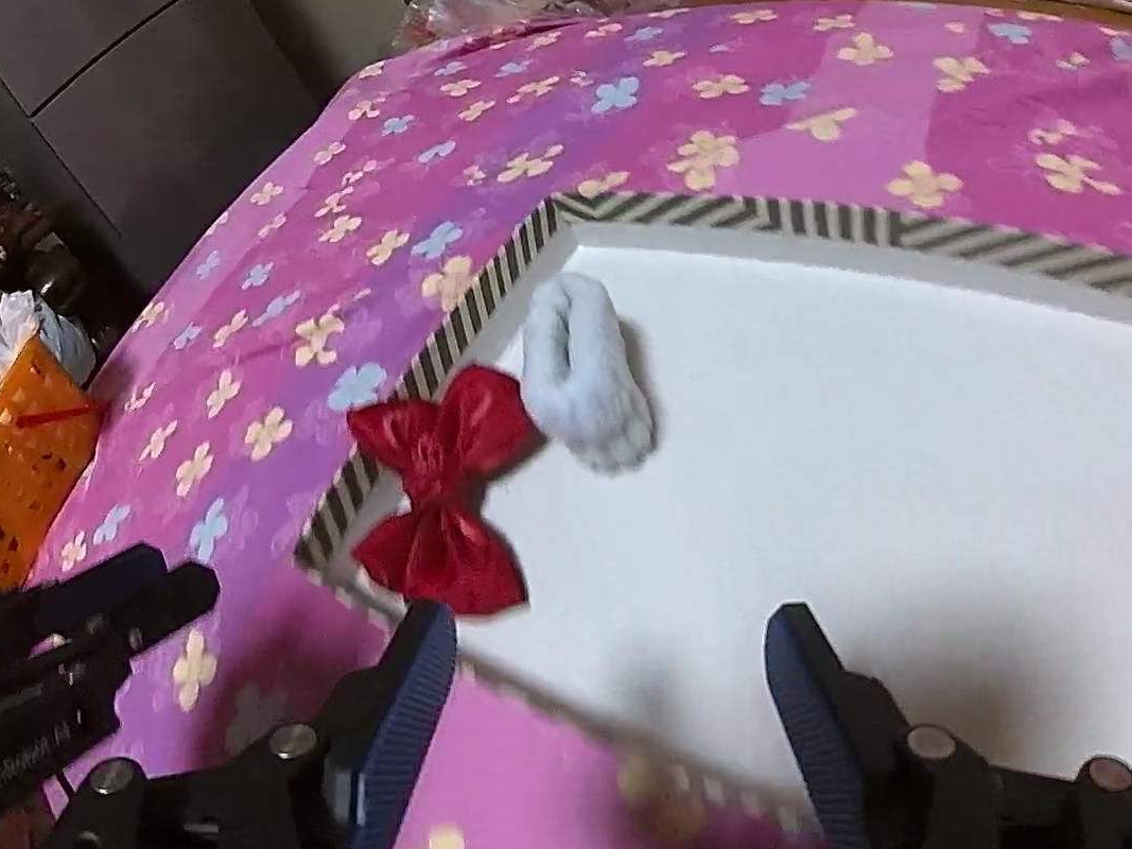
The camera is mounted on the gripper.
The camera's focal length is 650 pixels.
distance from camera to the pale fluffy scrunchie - 9in.
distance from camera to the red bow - 9in.
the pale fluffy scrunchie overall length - 3in.
